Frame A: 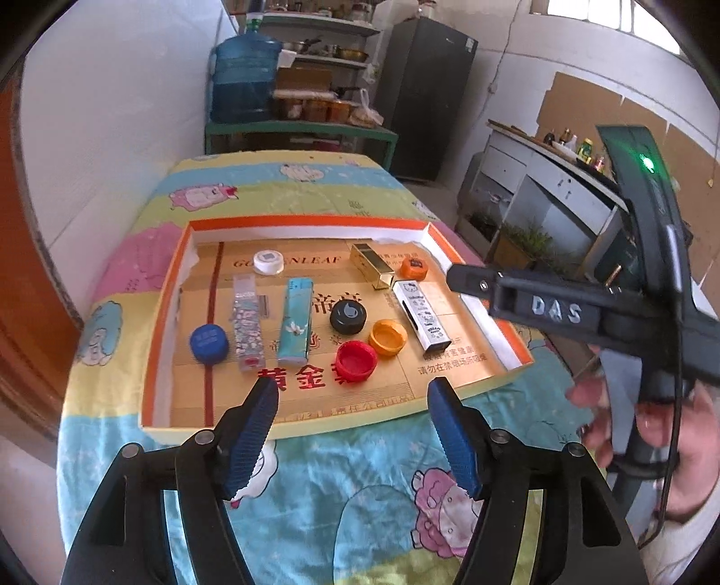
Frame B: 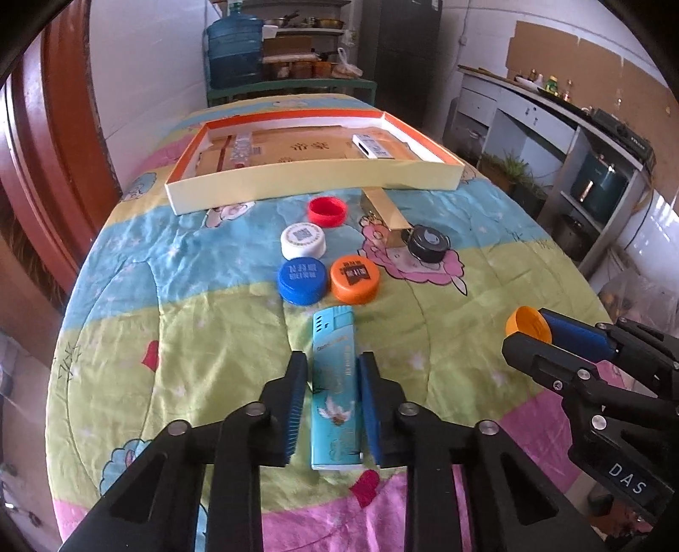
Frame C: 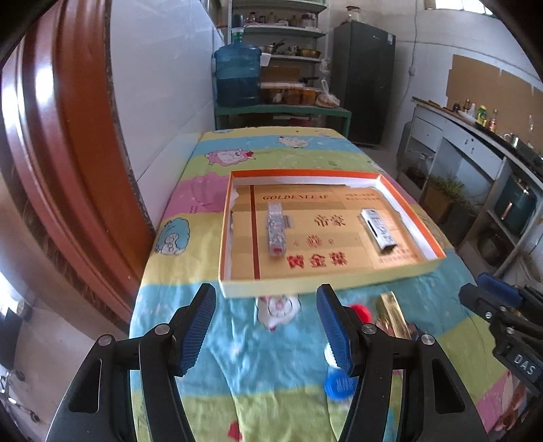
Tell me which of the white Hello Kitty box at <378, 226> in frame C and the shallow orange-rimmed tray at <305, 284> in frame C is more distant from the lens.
white Hello Kitty box
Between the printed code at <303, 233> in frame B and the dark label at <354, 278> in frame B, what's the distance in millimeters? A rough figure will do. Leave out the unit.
51
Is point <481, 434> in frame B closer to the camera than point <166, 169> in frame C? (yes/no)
Yes
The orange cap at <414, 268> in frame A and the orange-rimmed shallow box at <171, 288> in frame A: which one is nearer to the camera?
orange-rimmed shallow box
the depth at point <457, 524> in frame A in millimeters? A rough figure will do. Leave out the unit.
133
